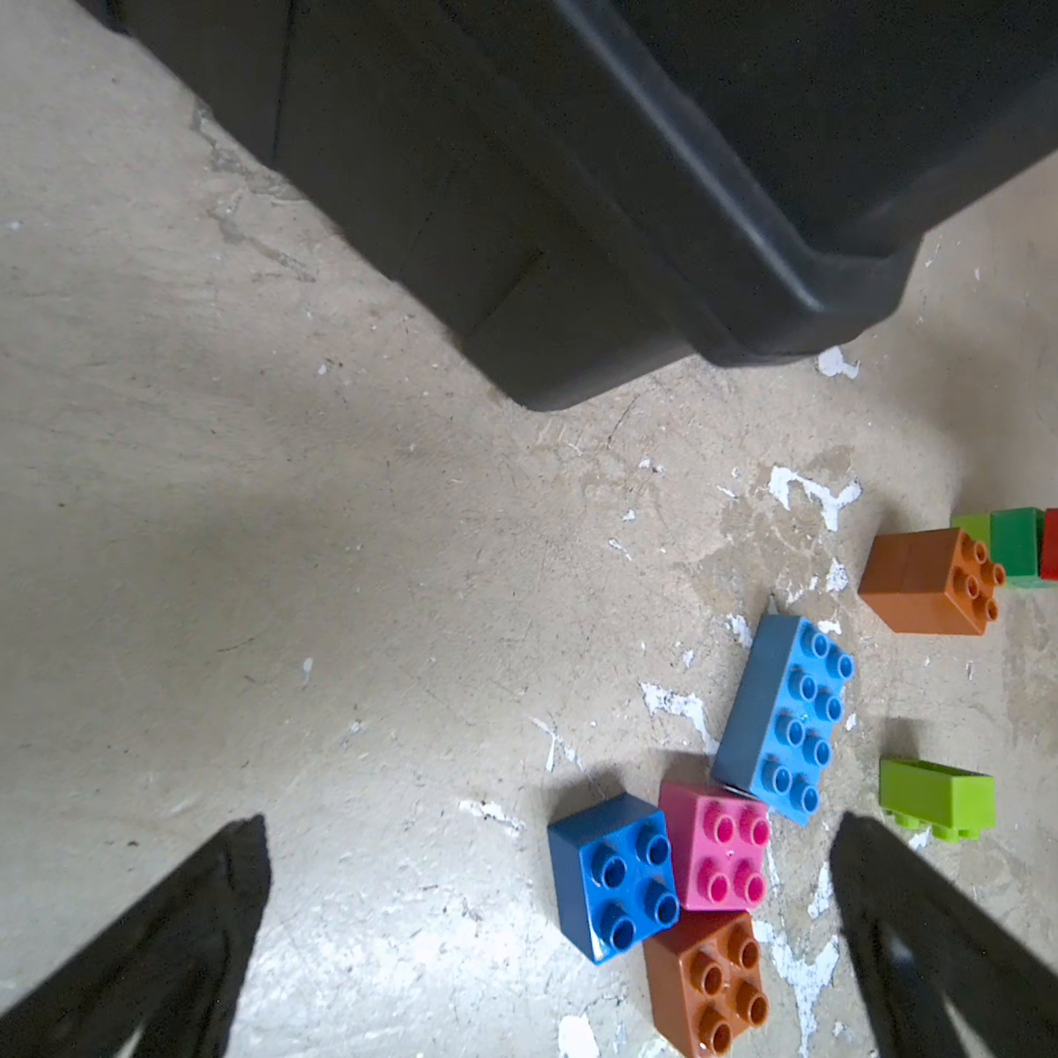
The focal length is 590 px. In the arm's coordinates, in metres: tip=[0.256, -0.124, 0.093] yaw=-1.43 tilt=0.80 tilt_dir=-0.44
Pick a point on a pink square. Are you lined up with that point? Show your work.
Pink square: at (716, 849)
Going straight down, the gripper lands at: (412, 758)
Error right in the picture ≈ 0.095 m
Error up in the picture ≈ -0.032 m
Picture right, in the arm's axes = (cos(yaw), sin(yaw)) = (cos(-1.43), sin(-1.43)) = (0.140, -0.990)
Picture up, in the arm's axes = (-sin(yaw), cos(yaw)) = (0.990, 0.140)
Move = error right * picture right + error up * picture up = 0.095 * (0.140, -0.990) + (-0.032) * (0.990, 0.140) = (-0.018, -0.099) m
New position = tip + move = (0.256, -0.124) + (-0.018, -0.099) = (0.238, -0.223) m
Distance to move = sqrt((-0.018)^2 + (-0.099)^2) = 0.101 m
Lined up (within 0.02 m)? 0.101 >= 0.02, so no
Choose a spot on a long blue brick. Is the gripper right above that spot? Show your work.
Long blue brick: at (786, 713)
Going straight down, the gripper lands at: (412, 758)
Error right in the picture ≈ 0.130 m
Error up in the picture ≈ 0.006 m
Picture right, in the arm's axes = (cos(yaw), sin(yaw)) = (cos(-1.43), sin(-1.43)) = (0.140, -0.990)
Picture up, in the arm's axes = (-sin(yaw), cos(yaw)) = (0.990, 0.140)
Move = error right * picture right + error up * picture up = 0.130 * (0.140, -0.990) + 0.006 * (0.990, 0.140) = (0.024, -0.128) m
New position = tip + move = (0.256, -0.124) + (0.024, -0.128) = (0.280, -0.252) m
Distance to move = sqrt(0.024^2 + (-0.128)^2) = 0.130 m
Lined up (within 0.02 m)? 0.130 >= 0.02, so no
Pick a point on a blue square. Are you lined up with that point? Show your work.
Blue square: at (613, 873)
Going straight down, the gripper lands at: (412, 758)
Error right in the picture ≈ 0.055 m
Error up in the picture ≈ -0.031 m
Picture right, in the arm's axes = (cos(yaw), sin(yaw)) = (cos(-1.43), sin(-1.43)) = (0.140, -0.990)
Picture up, in the arm's axes = (-sin(yaw), cos(yaw)) = (0.990, 0.140)
Move = error right * picture right + error up * picture up = 0.055 * (0.140, -0.990) + (-0.031) * (0.990, 0.140) = (-0.023, -0.059) m
New position = tip + move = (0.256, -0.124) + (-0.023, -0.059) = (0.233, -0.183) m
Distance to move = sqrt((-0.023)^2 + (-0.059)^2) = 0.063 m
Lined up (within 0.02 m)? 0.063 >= 0.02, so no
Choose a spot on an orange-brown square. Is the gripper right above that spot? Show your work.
Orange-brown square: at (706, 985)
Going straight down, the gripper lands at: (412, 758)
Error right in the picture ≈ 0.091 m
Error up in the picture ≈ -0.068 m
Picture right, in the arm's axes = (cos(yaw), sin(yaw)) = (cos(-1.43), sin(-1.43)) = (0.140, -0.990)
Picture up, in the arm's axes = (-sin(yaw), cos(yaw)) = (0.990, 0.140)
Move = error right * picture right + error up * picture up = 0.091 * (0.140, -0.990) + (-0.068) * (0.990, 0.140) = (-0.055, -0.100) m
New position = tip + move = (0.256, -0.124) + (-0.055, -0.100) = (0.201, -0.224) m
Distance to move = sqrt((-0.055)^2 + (-0.100)^2) = 0.114 m
Lined up (within 0.02 m)? 0.114 >= 0.02, so no
